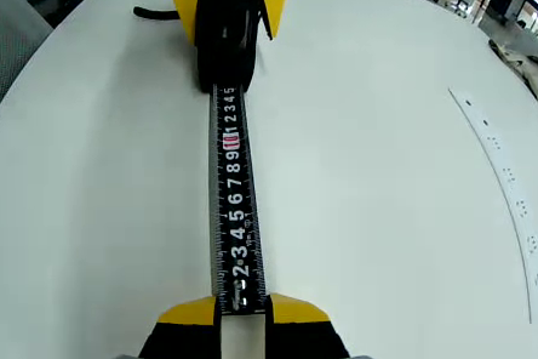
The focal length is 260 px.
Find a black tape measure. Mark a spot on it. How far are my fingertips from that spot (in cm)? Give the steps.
Where the fingertips would meet: pixel (253, 294), depth ≈ 12.5 cm
Black tape measure: pixel (239, 274), depth ≈ 12.1 cm
Forward = object depth - fingertip depth = 12.1 - 12.5 = -0.4 cm
Right of the fingertips ≈ -0.7 cm
Down from the fingertips ≈ -1.4 cm
Total distance = √(forward² + right² + down²) = √((-0.4)² + (-0.7)² + (-1.4)²) = 1.6 cm
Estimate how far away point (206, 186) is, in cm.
15.8
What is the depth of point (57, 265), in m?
0.126
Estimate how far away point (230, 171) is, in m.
0.149
